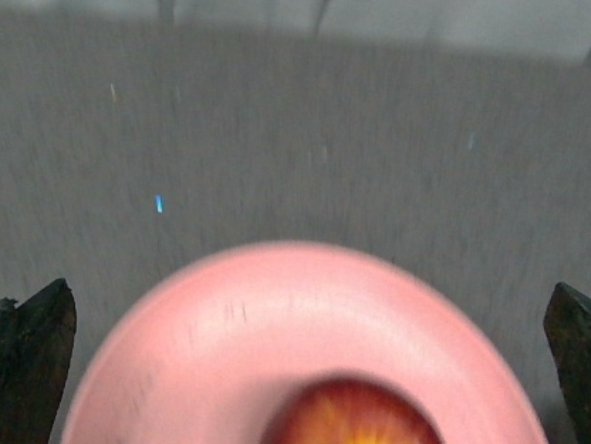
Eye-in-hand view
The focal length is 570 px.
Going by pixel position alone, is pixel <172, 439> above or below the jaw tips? Below.
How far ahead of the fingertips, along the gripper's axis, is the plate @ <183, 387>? 12 centimeters.
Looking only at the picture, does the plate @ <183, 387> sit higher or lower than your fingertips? Lower.
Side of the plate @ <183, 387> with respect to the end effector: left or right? Left.
